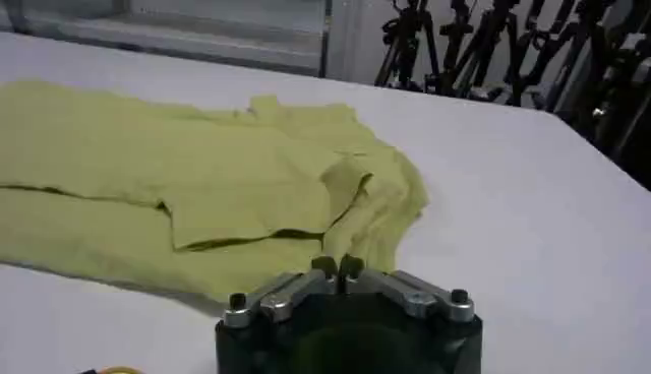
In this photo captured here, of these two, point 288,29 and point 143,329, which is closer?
point 143,329

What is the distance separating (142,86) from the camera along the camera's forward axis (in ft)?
1.63

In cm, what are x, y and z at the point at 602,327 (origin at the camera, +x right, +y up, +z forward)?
(17.4, -8.5, 21.2)

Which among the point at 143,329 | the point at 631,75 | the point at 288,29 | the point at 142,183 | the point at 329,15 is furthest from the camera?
the point at 288,29

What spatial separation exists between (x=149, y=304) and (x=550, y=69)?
64.32 inches

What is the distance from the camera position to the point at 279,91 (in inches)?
20.94

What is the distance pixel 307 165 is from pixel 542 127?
41.2 centimetres

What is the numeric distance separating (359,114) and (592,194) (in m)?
0.29

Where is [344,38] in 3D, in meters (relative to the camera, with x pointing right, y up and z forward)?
(0.062, 0.649, 1.404)

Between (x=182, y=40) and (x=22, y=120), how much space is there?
2.719ft

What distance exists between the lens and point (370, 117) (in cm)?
48.2

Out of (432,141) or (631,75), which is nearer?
(432,141)

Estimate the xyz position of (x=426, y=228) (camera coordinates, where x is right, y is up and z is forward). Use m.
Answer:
(0.081, -0.029, 0.280)

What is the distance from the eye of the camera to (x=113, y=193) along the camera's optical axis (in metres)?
0.27

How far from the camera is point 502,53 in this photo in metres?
1.35

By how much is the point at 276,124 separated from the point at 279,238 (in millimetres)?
206

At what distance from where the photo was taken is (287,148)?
35.0 cm

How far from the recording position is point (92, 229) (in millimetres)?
237

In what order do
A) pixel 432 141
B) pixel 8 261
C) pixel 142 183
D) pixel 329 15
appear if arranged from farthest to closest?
pixel 329 15 > pixel 432 141 > pixel 142 183 > pixel 8 261

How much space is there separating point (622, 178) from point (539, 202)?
0.512ft

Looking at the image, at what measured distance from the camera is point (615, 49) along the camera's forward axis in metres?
0.94

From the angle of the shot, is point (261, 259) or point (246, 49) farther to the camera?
point (246, 49)

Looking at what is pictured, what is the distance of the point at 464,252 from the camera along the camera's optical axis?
26.0 centimetres
